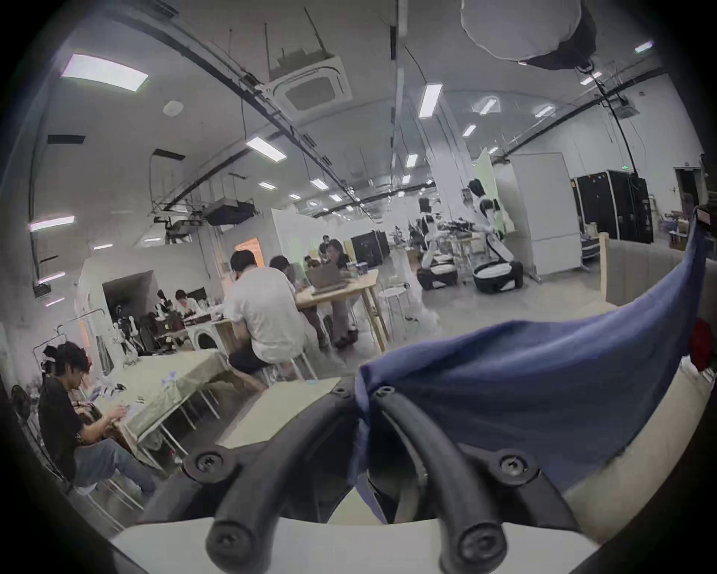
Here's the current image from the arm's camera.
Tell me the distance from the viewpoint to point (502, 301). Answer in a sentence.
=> The z-distance from the camera to point (502, 301) is 2.23 meters.
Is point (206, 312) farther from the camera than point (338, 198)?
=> no
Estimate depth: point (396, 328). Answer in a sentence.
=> Along the camera's viewing axis, point (396, 328) is 2.50 meters out.
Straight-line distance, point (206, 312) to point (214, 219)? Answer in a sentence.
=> The distance from point (206, 312) to point (214, 219) is 4.95 meters.
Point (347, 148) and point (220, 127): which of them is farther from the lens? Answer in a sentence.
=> Between point (347, 148) and point (220, 127), the more distant from the lens is point (347, 148).
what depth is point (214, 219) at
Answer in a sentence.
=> Point (214, 219) sits 5.38 meters from the camera.
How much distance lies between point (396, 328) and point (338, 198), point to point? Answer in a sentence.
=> Taking depth into account, point (396, 328) and point (338, 198) are 6.73 meters apart.
